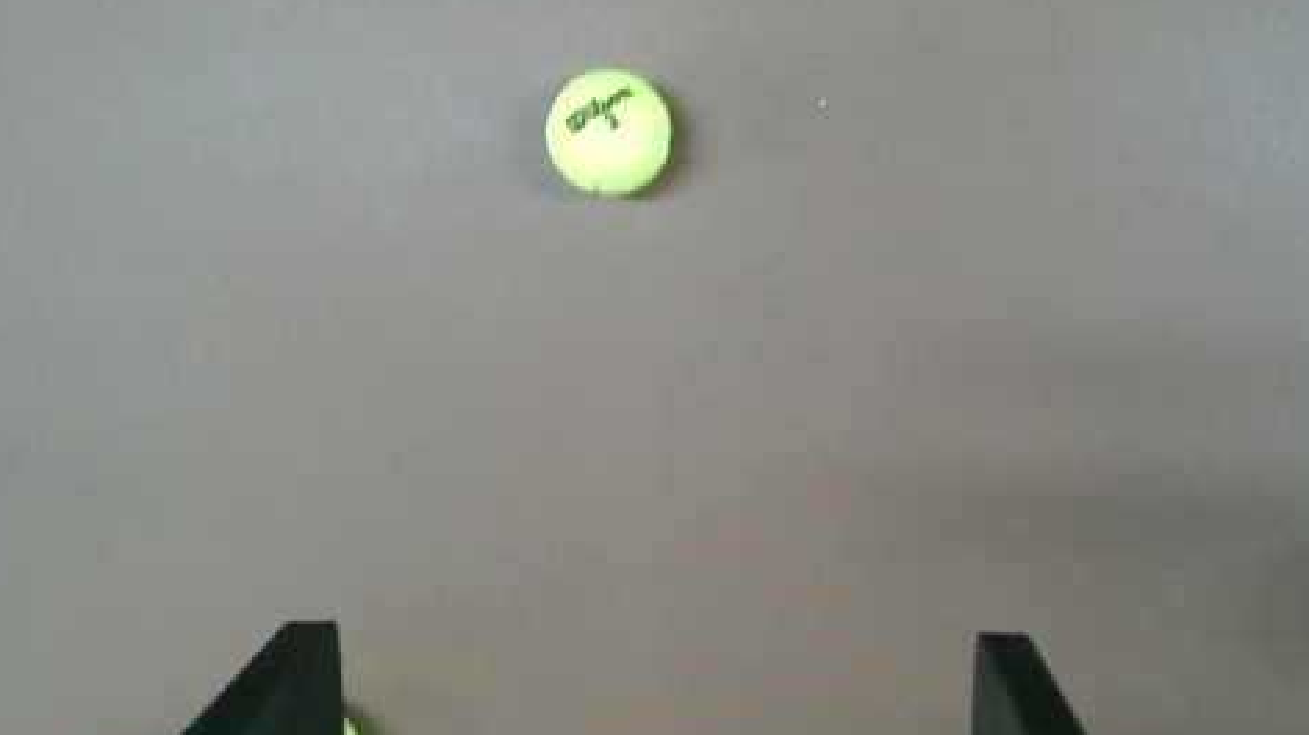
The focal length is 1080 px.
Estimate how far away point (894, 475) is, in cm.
64.2
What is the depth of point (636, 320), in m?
0.64
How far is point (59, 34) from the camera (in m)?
0.64
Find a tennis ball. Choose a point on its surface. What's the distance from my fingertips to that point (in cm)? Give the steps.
Where the fingertips would meet: at (659, 692), depth ≈ 16.4 cm
Tennis ball: at (611, 128), depth ≈ 57.3 cm
Ahead = object depth - fingertip depth = 57.3 - 16.4 = 40.9 cm
Right of the fingertips ≈ -5.1 cm
Down from the fingertips ≈ -14.6 cm
Straight-line distance = sqrt(ahead^2 + right^2 + down^2) = sqrt(40.9^2 + (-5.1)^2 + (-14.6)^2) = 43.7 cm
